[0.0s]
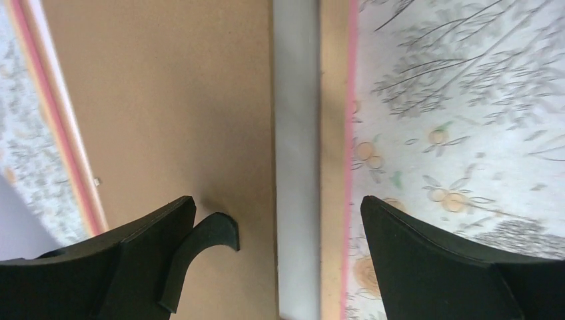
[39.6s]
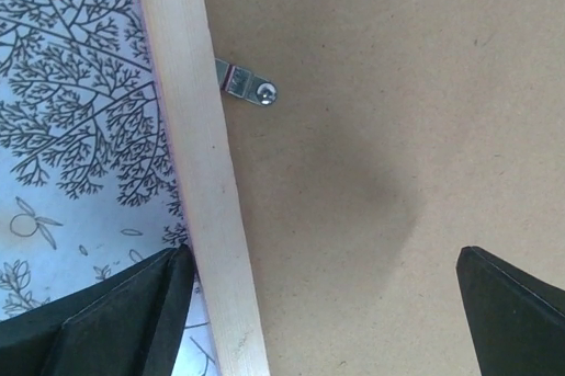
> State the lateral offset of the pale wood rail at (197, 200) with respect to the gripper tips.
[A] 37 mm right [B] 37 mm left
B
